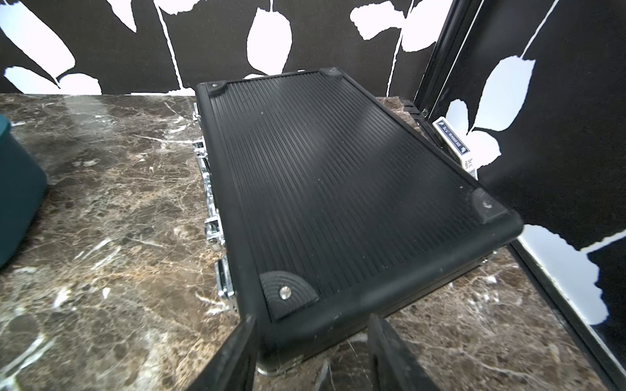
How far is the black case at (357, 220) in front of your fingers, counting only the direction they point in cm? A rough figure will do. Just the number. 7
The black case at (357, 220) sideways from the fingers: how far in cm? A rough figure will do. 3 to the right
